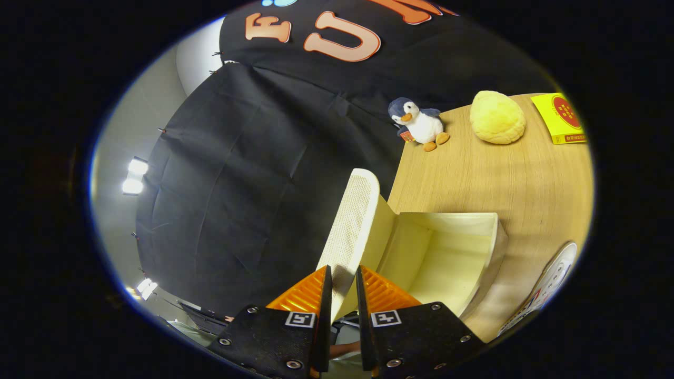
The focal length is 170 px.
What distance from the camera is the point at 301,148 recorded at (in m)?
0.85

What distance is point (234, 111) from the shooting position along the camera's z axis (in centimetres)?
69.2

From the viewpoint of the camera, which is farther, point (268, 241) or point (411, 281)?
point (268, 241)

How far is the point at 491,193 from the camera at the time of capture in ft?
0.99

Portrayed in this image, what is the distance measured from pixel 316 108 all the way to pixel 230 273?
1.16 metres

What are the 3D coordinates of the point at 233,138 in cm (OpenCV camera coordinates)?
(-56.9, -34.7, 71.9)

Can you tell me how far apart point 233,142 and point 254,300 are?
1.05m

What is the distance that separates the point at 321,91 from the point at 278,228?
885 mm

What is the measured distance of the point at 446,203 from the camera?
430mm

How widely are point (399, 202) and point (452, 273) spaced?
1.222 ft

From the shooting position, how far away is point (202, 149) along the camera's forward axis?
65.3 cm

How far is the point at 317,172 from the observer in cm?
89.2

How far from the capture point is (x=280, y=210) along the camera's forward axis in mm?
838

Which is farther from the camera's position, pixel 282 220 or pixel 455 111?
pixel 282 220

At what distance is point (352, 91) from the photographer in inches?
29.36

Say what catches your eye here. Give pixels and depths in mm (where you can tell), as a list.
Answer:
- round yellow plush [497, 117]
- flat yellow packet [562, 117]
- cream storage box [492, 247]
- small plush penguin [418, 125]: 475 mm
- wooden table [500, 173]
- white sneaker [550, 284]

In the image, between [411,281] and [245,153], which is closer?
[411,281]

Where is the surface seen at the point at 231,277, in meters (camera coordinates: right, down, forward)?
(-0.630, 0.528, 0.725)
